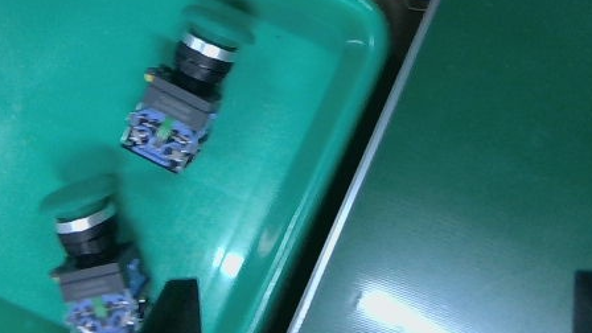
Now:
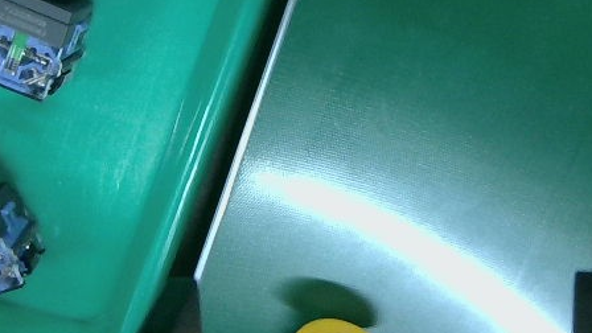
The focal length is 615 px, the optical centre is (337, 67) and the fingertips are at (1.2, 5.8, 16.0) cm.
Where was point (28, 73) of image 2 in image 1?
[168, 150]
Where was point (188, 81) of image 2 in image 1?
[291, 165]
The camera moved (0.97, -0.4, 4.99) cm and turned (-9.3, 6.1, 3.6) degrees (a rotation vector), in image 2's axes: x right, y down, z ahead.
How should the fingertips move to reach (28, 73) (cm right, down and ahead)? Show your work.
Same point in image 1: (168, 150)
Lens distortion: small
With the camera's turn undone = (168, 150) rotated by (9.3, -6.1, -3.6) degrees = (100, 64)
Parallax in x = 100 - 28 = 72 px
Pixels from centre = 100 - 337 = -237 px
Depth = (focal length * move right - pixels from centre * move ahead) / parallax = (615 * 0.97 - (-237) * 4.99) / 72 = (596.55 - (-1182.63)) / 72 = 1779.18 / 72 = 24.7 cm
Right of the camera = (x - centre x) * depth / focal length = (28 - 337) * 24.7 / 615 = -12.4 cm
Down from the camera = (y - centre y) * depth / focal length = (73 - 67) * 24.7 / 615 = 0.2 cm
Offset = (right, down, depth) - fingertips = (-12.4, 0.2, 24.7) - (1.2, 5.8, 16.0) = (-13.6, -5.6, 8.7) cm
If I closed now, would that point be between the fingertips? no
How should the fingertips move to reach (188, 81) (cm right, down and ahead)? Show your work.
Same point in image 1: (291, 165)
Lens distortion: small
With the camera's turn undone = (291, 165) rotated by (9.3, -6.1, -3.6) degrees = (228, 70)
Parallax in x = 228 - 188 = 40 px
Pixels from centre = 228 - 337 = -109 px
Depth = (focal length * move right - pixels from centre * move ahead) / parallax = (615 * 0.97 - (-109) * 4.99) / 40 = (596.55 - (-543.91)) / 40 = 1140.46 / 40 = 28.5 cm
Right of the camera = (x - centre x) * depth / focal length = (188 - 337) * 28.5 / 615 = -6.9 cm
Down from the camera = (y - centre y) * depth / focal length = (81 - 67) * 28.5 / 615 = 0.6 cm
Offset = (right, down, depth) - fingertips = (-6.9, 0.6, 28.5) - (1.2, 5.8, 16.0) = (-8.1, -5.2, 12.5) cm
If I closed now, would that point be between the fingertips? no
